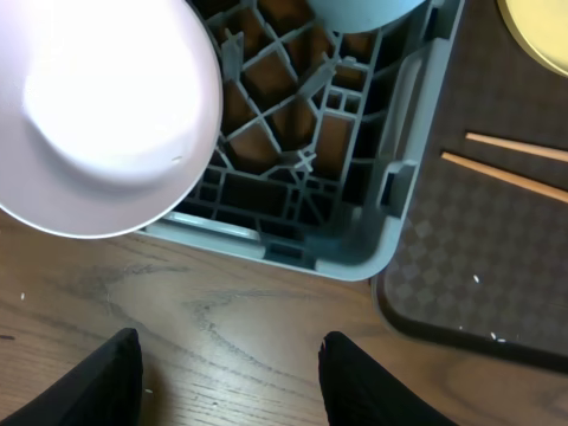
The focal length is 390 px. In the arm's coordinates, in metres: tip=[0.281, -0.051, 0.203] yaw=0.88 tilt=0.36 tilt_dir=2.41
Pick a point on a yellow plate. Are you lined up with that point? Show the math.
Yellow plate: pixel (557, 27)
Where the gripper would land: (226, 255)
Offset right in the image ≈ 0.243 m
Offset up in the image ≈ 0.153 m
Image right, in the arm's axes = (cos(yaw), sin(yaw)) = (cos(0.88), sin(0.88)) = (0.637, 0.771)
Image up, in the arm's axes = (-sin(yaw), cos(yaw)) = (-0.771, 0.637)
Move = offset right × image right + offset up × image up = 0.243 × (0.637, 0.771) + 0.153 × (-0.771, 0.637) = (0.037, 0.285) m
Target = tip + move = (0.281, -0.051) + (0.037, 0.285) = (0.318, 0.234) m
Distance to move = √(0.037² + 0.285²) = 0.287 m
Lined up (within 0.02 m)? 0.287 ≥ 0.02, so no
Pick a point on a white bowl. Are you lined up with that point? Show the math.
White bowl: pixel (82, 92)
Where the gripper would land: (226, 255)
Offset right in the image ≈ -0.072 m
Offset up in the image ≈ 0.083 m
Image right, in the arm's axes = (cos(yaw), sin(yaw)) = (cos(0.88), sin(0.88)) = (0.637, 0.771)
Image up, in the arm's axes = (-sin(yaw), cos(yaw)) = (-0.771, 0.637)
Move = offset right × image right + offset up × image up = -0.072 × (0.637, 0.771) + 0.083 × (-0.771, 0.637) = (-0.110, -0.003) m
Target = tip + move = (0.281, -0.051) + (-0.110, -0.003) = (0.171, -0.054) m
Distance to move = √((-0.110)² + (-0.003)²) = 0.110 m
Lined up (within 0.02 m)? 0.110 ≥ 0.02, so no
